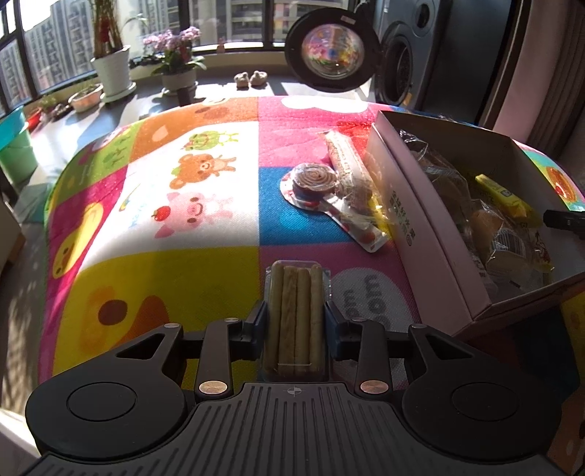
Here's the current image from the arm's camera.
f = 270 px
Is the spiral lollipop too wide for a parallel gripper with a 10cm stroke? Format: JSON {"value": false}
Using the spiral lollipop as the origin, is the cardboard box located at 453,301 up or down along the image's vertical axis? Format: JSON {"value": "down"}
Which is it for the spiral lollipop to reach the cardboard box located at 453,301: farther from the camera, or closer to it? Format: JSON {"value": "closer"}
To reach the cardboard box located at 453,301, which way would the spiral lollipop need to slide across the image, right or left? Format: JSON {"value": "right"}
